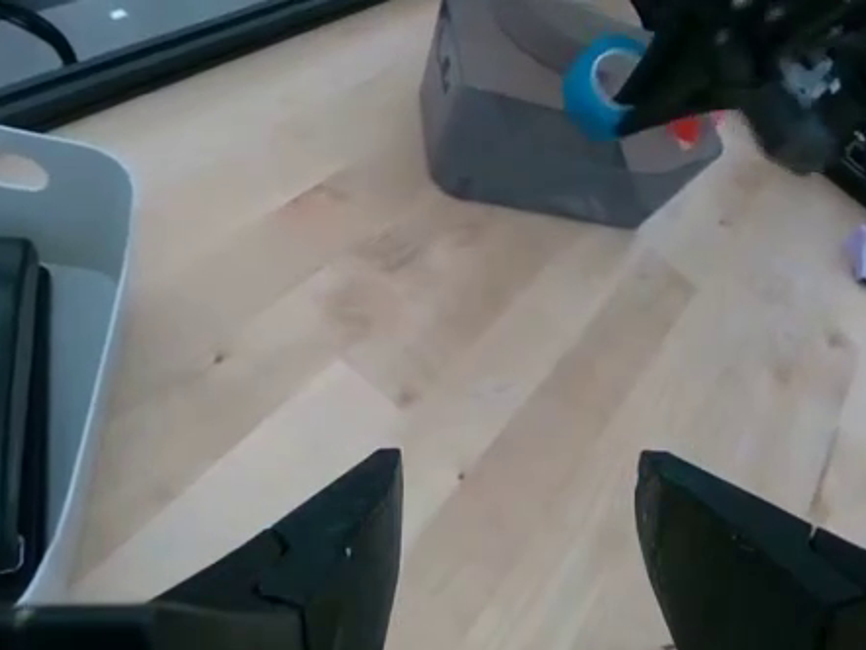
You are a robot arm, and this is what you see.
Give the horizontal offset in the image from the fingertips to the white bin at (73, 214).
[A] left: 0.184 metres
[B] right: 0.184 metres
[A]
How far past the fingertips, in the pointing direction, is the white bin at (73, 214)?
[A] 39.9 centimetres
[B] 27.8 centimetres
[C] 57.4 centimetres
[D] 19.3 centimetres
[D]
